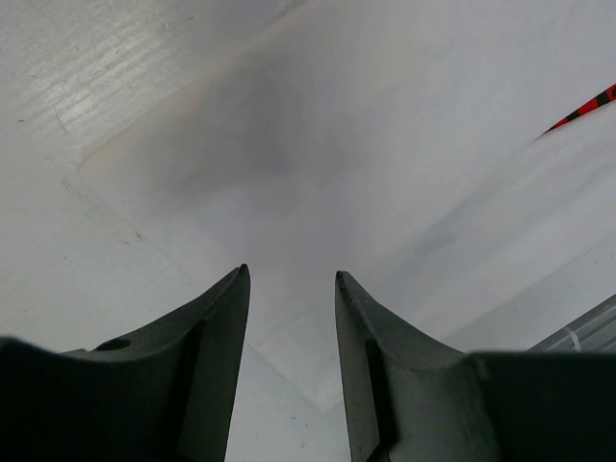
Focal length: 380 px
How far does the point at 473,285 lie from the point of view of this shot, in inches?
~10.4 inches
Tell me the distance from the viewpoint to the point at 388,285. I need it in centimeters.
~24.8 centimeters
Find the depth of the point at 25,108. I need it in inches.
~6.2 inches
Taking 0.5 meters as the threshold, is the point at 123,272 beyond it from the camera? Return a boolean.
false
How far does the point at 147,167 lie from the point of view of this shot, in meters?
~0.181 meters
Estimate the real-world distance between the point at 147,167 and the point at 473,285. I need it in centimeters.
~22.2 centimeters
